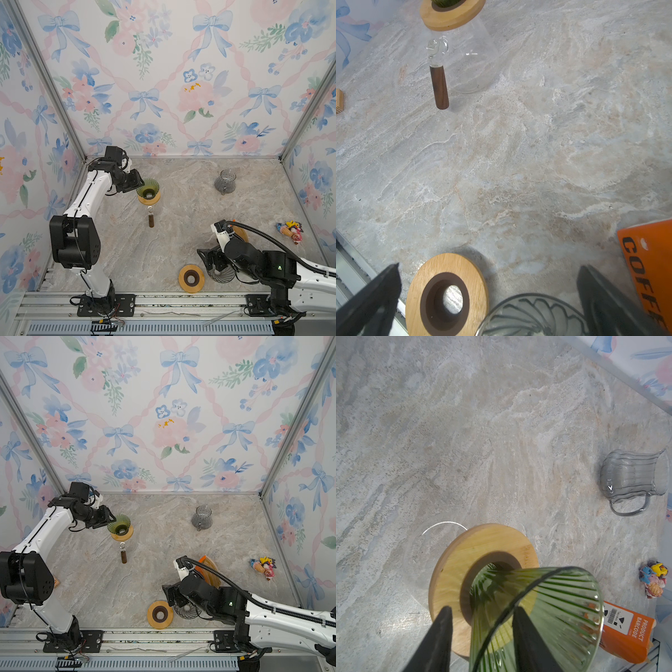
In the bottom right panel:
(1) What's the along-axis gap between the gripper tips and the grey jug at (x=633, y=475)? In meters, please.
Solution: 0.284
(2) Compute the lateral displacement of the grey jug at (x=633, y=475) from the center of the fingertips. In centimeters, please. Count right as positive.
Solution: 29.0
